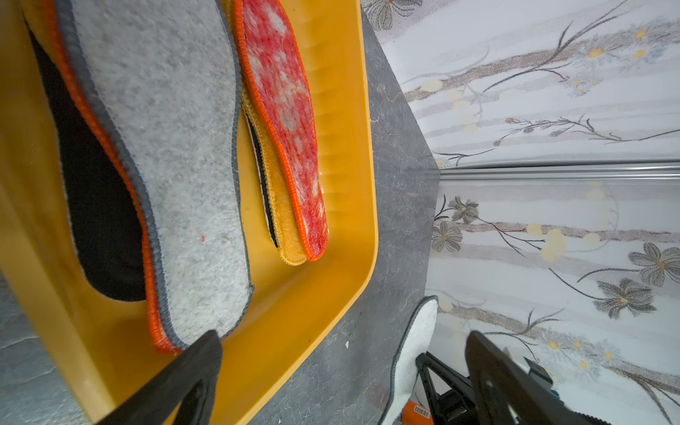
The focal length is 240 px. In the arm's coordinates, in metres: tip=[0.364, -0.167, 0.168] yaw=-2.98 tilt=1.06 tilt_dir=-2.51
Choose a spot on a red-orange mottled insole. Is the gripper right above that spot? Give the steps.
Red-orange mottled insole: pixel (265, 37)
Where the gripper would land: (200, 287)
Error right in the image ≈ 0.057 m
Error up in the image ≈ 0.178 m
Image right, in the arm's axes = (cos(yaw), sin(yaw)) = (cos(-2.98), sin(-2.98)) = (-0.987, -0.161)
Image up, in the arm's axes = (-sin(yaw), cos(yaw)) = (0.161, -0.987)
Move = error right × image right + error up × image up = 0.057 × (-0.987, -0.161) + 0.178 × (0.161, -0.987) = (-0.028, -0.185) m
Target = tip + move = (0.364, -0.167) + (-0.028, -0.185) = (0.336, -0.352) m
Distance to move = √((-0.028)² + (-0.185)²) = 0.187 m
Lined up (within 0.02 m)? 0.187 ≥ 0.02, so no
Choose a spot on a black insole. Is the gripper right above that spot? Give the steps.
Black insole: pixel (105, 222)
Where the gripper would land: (200, 287)
Error right in the image ≈ -0.038 m
Error up in the image ≈ 0.043 m
Image right, in the arm's axes = (cos(yaw), sin(yaw)) = (cos(-2.98), sin(-2.98)) = (-0.987, -0.161)
Image up, in the arm's axes = (-sin(yaw), cos(yaw)) = (0.161, -0.987)
Move = error right × image right + error up × image up = -0.038 × (-0.987, -0.161) + 0.043 × (0.161, -0.987) = (0.044, -0.036) m
Target = tip + move = (0.364, -0.167) + (0.044, -0.036) = (0.408, -0.203) m
Distance to move = √(0.044² + (-0.036)²) = 0.057 m
Lined up (within 0.02 m)? 0.057 ≥ 0.02, so no
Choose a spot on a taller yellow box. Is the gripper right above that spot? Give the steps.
Taller yellow box: pixel (334, 279)
Where the gripper would land: (200, 287)
Error right in the image ≈ 0.142 m
Error up in the image ≈ -0.034 m, after correcting for the viewing angle (in raw pixels, the point is above the landing spot)
Image right, in the arm's axes = (cos(yaw), sin(yaw)) = (cos(-2.98), sin(-2.98)) = (-0.987, -0.161)
Image up, in the arm's axes = (-sin(yaw), cos(yaw)) = (0.161, -0.987)
Move = error right × image right + error up × image up = 0.142 × (-0.987, -0.161) + (-0.034) × (0.161, -0.987) = (-0.146, 0.011) m
Target = tip + move = (0.364, -0.167) + (-0.146, 0.011) = (0.218, -0.156) m
Distance to move = √((-0.146)² + 0.011²) = 0.146 m
Lined up (within 0.02 m)? 0.146 ≥ 0.02, so no
